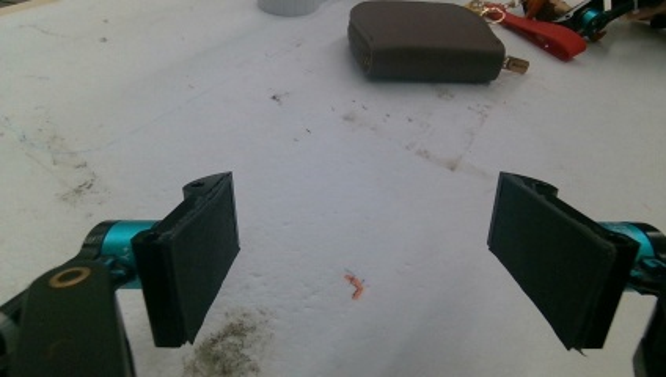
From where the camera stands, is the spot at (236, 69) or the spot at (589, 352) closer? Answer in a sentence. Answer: Of the spot at (589, 352) and the spot at (236, 69), the one nearer the lens is the spot at (589, 352).
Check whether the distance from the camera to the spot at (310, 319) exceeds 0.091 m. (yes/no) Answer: yes
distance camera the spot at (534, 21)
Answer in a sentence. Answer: From the lens, the spot at (534, 21) is about 0.320 m away.
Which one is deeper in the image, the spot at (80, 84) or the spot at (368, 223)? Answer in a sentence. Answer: Given the spot at (368, 223) and the spot at (80, 84), the farther one from the lens is the spot at (80, 84).
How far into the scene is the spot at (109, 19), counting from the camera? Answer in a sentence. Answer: The z-distance from the camera to the spot at (109, 19) is 0.292 m.
